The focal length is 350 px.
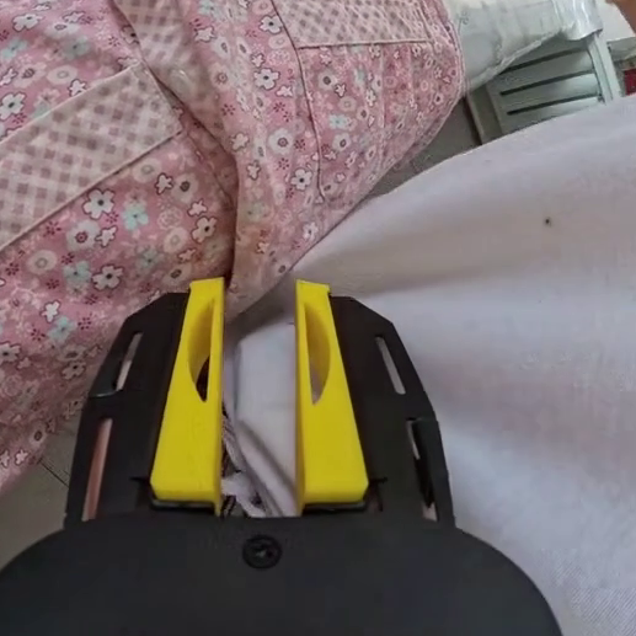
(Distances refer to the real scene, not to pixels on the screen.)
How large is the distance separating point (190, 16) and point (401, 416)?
21.2 cm

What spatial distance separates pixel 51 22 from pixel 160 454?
0.198 metres

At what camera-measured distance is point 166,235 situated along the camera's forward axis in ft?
0.528

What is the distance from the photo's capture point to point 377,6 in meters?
0.212

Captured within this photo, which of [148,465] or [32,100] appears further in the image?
[32,100]

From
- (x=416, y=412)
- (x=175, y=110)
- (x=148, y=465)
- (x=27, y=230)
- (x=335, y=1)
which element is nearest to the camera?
(x=148, y=465)

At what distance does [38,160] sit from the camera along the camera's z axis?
0.355ft

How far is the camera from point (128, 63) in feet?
0.400

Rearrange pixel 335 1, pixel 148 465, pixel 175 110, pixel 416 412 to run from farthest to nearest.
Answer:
1. pixel 335 1
2. pixel 175 110
3. pixel 416 412
4. pixel 148 465

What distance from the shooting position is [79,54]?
0.351ft

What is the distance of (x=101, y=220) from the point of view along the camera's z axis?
13.6 cm

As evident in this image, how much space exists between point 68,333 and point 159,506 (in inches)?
4.79

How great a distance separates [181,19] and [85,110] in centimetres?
7.7

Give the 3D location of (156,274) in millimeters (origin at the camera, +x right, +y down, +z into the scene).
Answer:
(-84, -22, 166)

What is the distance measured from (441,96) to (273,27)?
8.26 inches

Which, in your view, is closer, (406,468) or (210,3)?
(406,468)

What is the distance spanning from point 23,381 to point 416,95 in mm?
358

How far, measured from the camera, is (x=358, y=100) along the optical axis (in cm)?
21.6

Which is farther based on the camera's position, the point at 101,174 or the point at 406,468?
the point at 101,174

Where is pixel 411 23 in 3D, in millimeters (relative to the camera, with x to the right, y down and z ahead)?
(95, -259, 237)

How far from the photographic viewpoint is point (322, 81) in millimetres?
190

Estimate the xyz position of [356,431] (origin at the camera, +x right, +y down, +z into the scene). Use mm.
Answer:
(9, 26, 77)

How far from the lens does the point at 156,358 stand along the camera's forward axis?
84 millimetres
